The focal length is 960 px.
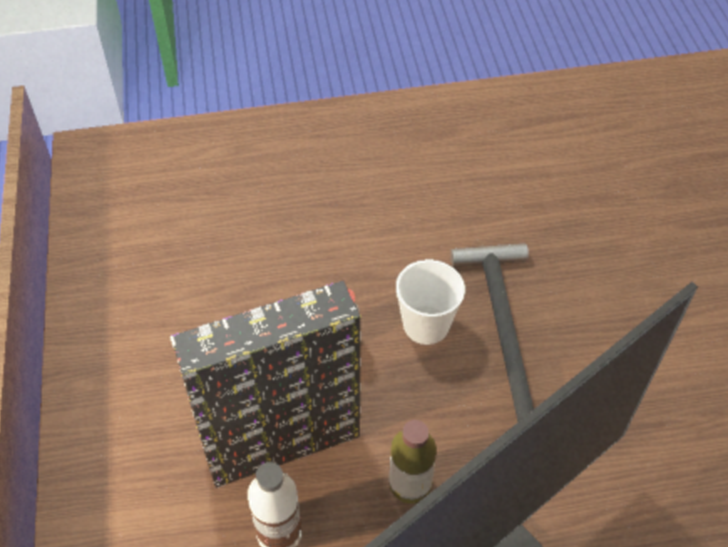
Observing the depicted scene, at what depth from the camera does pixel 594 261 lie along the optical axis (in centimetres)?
145.4

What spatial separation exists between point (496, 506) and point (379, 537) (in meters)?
0.222

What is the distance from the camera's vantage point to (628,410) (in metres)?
1.121

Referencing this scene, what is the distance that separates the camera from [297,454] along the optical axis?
1.252 m

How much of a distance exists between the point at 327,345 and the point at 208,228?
49.1 cm

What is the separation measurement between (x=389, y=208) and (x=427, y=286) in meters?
0.193

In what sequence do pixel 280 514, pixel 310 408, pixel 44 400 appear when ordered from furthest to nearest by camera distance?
pixel 44 400, pixel 310 408, pixel 280 514

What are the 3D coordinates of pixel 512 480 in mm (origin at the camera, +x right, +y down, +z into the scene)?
(145, 203, 962)

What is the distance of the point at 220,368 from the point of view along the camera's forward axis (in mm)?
1016

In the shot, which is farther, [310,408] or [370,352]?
[370,352]

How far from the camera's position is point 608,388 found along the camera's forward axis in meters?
0.976

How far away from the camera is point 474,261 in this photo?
4.695 feet

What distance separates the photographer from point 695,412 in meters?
1.313

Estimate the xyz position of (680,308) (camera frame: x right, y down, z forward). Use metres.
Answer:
(0.306, 0.033, 0.956)

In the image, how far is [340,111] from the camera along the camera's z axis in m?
1.634

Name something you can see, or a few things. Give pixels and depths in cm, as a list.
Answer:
- cup (429, 296): 138.5 cm
- bottle (412, 462): 114.5 cm
- monitor (494, 511): 99.6 cm
- hammer (502, 313): 136.9 cm

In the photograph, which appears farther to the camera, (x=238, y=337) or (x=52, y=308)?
(x=52, y=308)

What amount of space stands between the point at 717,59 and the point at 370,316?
2.667 ft
